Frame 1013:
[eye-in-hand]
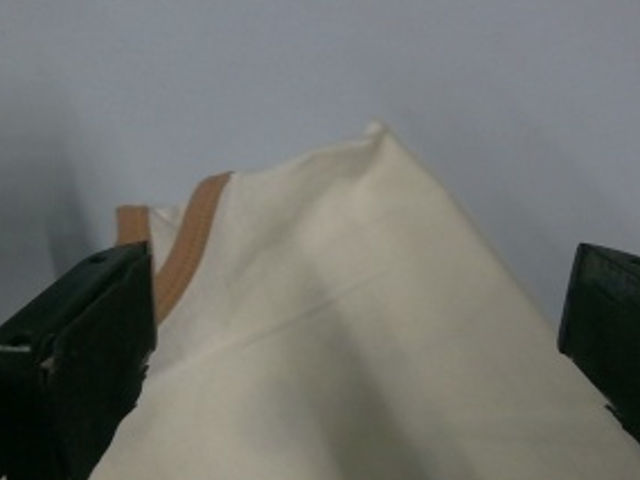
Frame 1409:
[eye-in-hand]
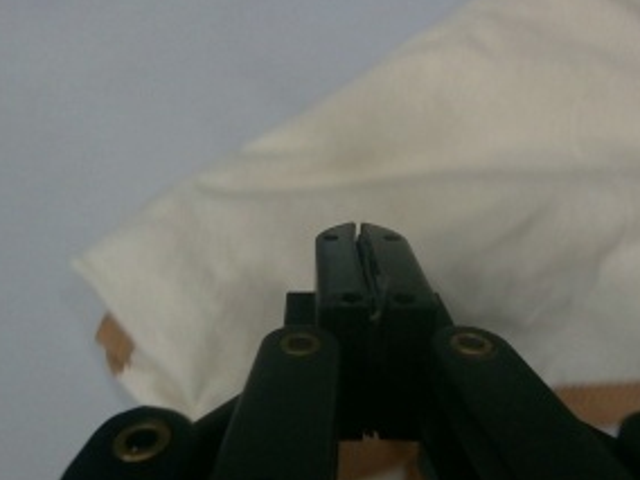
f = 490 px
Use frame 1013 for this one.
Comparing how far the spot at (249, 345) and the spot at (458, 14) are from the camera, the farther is the spot at (458, 14).
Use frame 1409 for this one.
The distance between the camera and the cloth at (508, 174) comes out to 177 millimetres.
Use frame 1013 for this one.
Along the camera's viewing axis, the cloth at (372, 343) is 164 millimetres out.
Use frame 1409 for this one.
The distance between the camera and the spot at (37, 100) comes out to 198 millimetres.
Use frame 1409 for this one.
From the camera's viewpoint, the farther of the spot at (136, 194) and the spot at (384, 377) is the spot at (136, 194).
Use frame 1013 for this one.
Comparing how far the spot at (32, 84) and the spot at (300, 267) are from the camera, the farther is the spot at (32, 84).
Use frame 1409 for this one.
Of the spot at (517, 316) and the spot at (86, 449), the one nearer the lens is the spot at (86, 449).
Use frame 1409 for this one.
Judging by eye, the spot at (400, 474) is 120 millimetres from the camera.
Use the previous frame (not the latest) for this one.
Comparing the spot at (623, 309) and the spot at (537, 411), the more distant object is the spot at (537, 411).
